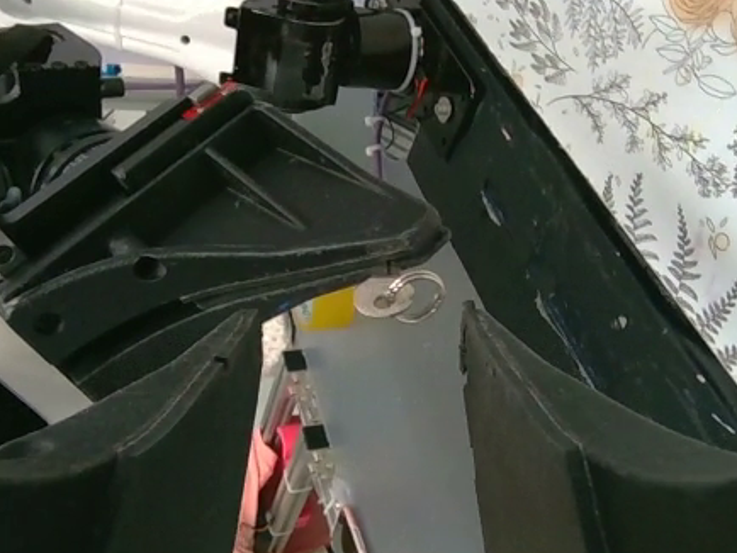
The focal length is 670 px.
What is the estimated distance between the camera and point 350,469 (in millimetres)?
734

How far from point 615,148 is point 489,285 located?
0.143 metres

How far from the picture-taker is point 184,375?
102mm

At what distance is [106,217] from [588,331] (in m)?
0.271

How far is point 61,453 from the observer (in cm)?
6.8

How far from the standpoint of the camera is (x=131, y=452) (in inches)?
2.77

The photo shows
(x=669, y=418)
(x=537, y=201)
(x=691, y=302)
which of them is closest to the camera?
(x=691, y=302)

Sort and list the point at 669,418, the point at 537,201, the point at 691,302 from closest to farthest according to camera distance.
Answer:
the point at 691,302, the point at 669,418, the point at 537,201

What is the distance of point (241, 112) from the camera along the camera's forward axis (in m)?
0.213

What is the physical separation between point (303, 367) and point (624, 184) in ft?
1.924

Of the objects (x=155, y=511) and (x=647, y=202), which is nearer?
(x=155, y=511)

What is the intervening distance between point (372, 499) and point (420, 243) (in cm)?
55.8

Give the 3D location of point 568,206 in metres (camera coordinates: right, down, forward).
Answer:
(0.115, -0.041, 0.384)

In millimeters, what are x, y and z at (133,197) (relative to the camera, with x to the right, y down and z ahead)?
(-71, -24, 200)

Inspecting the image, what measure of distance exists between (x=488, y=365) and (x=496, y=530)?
26 mm

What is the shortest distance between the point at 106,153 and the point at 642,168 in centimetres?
24.9

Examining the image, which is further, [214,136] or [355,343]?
[355,343]

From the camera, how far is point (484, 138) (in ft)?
1.500

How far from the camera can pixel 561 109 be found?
1.240 ft

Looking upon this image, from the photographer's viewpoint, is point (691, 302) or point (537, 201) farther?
point (537, 201)

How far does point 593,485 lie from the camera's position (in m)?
0.063

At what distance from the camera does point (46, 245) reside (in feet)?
0.660

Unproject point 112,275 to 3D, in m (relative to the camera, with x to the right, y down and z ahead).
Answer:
(-0.071, 0.000, 0.186)
